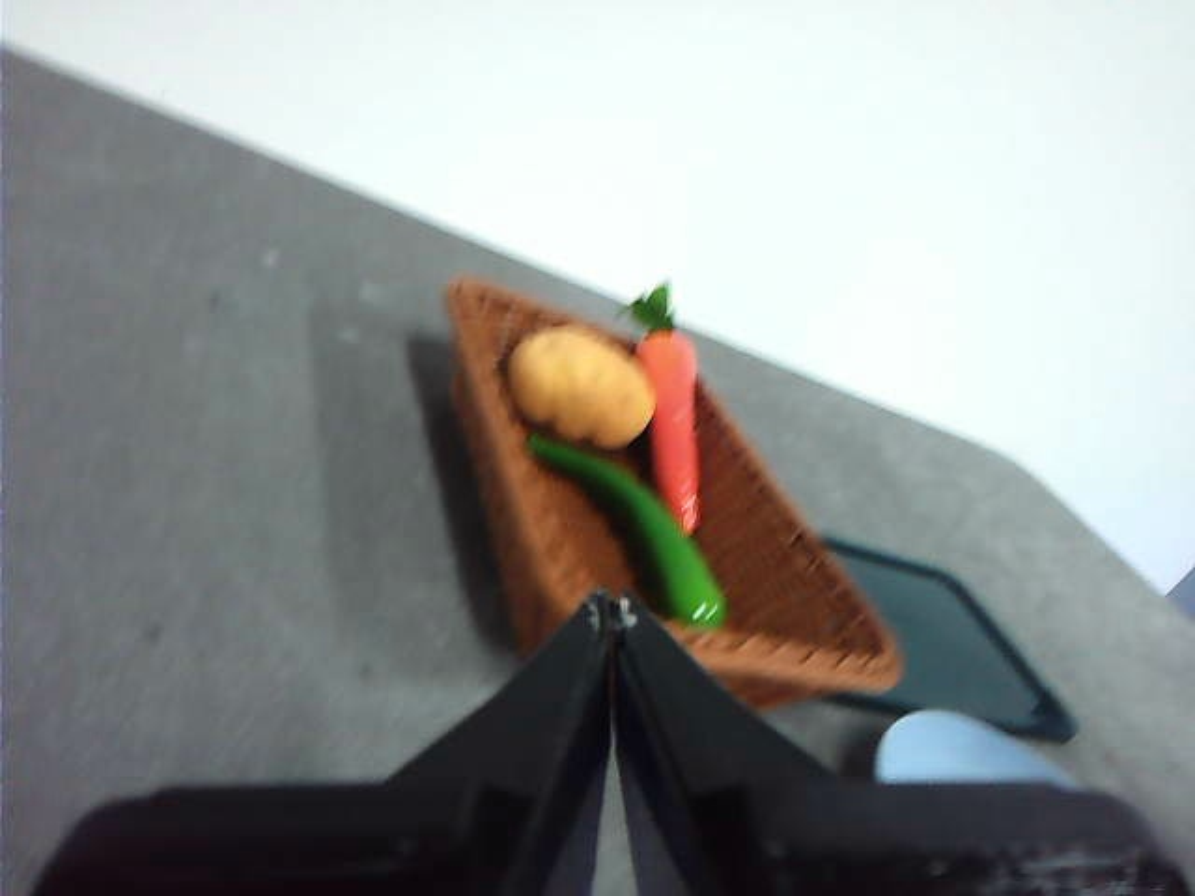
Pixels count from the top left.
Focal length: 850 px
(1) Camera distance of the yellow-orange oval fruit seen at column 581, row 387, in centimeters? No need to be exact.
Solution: That's 49 cm.
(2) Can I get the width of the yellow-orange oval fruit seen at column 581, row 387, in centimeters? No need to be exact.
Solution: I'd say 9 cm.
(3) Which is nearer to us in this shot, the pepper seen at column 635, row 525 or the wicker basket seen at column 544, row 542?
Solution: That's the wicker basket.
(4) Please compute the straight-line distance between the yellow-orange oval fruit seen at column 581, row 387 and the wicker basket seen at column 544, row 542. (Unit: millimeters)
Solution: Somewhere around 183 mm.
